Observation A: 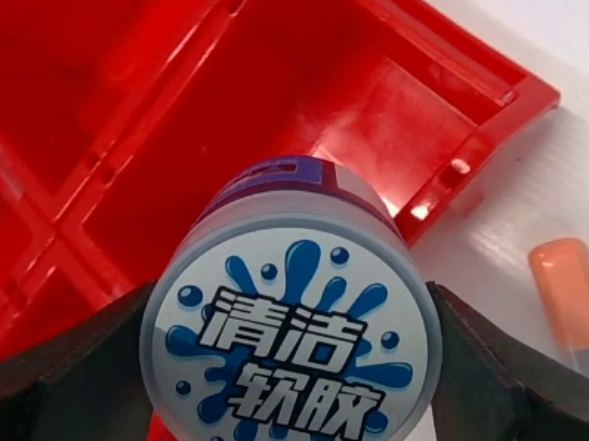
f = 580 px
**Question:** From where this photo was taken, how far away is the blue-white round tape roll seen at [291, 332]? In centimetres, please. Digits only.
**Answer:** 11.5

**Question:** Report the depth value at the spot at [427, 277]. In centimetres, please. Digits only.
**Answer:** 26.9

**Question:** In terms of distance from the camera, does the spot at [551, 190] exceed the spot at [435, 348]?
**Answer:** Yes

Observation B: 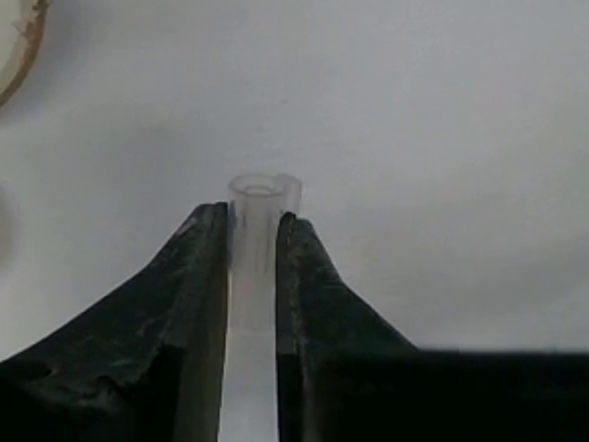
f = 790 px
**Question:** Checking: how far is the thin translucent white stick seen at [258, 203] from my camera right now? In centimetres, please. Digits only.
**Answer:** 14.8

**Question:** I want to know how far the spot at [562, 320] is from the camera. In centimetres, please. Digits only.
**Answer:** 39.3

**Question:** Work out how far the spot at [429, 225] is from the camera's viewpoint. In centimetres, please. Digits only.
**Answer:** 34.8

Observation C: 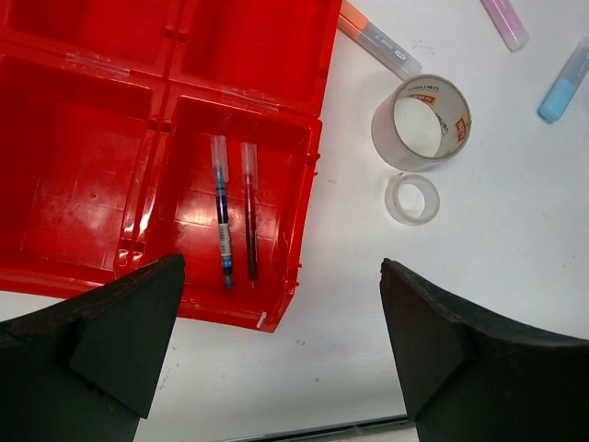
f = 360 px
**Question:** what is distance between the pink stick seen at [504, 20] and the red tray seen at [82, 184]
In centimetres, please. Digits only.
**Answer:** 47.0

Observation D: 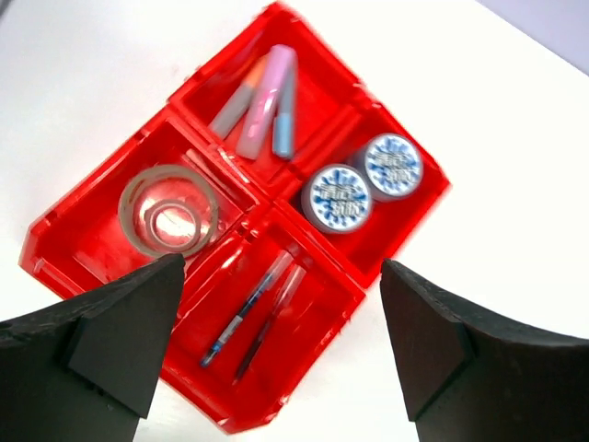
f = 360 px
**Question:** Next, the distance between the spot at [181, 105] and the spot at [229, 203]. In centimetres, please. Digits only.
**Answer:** 10.8

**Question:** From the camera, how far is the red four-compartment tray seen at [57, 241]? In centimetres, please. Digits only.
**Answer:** 29.2

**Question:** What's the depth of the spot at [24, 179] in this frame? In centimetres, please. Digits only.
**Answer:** 32.9

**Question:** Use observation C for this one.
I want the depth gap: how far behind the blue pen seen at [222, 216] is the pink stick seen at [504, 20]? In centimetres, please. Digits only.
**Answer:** 6.4

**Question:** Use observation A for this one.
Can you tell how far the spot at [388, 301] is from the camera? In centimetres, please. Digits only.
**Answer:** 11.2

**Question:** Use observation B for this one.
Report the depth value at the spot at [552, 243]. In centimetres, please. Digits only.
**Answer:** 38.1

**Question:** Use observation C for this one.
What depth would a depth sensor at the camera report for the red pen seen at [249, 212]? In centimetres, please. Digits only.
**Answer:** 33.9

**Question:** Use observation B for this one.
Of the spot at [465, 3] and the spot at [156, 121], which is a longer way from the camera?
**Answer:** spot at [465, 3]

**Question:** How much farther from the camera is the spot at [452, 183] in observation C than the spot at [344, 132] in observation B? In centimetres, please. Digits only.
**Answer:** 6.5

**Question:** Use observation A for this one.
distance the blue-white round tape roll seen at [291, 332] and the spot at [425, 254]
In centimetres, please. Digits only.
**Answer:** 16.8

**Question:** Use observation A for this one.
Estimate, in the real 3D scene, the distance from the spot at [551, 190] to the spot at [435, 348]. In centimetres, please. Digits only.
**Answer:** 16.5

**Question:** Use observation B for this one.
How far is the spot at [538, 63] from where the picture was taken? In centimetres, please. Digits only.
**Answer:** 35.7

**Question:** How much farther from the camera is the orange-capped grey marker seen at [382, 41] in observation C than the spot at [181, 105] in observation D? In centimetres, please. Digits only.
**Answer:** 7.2

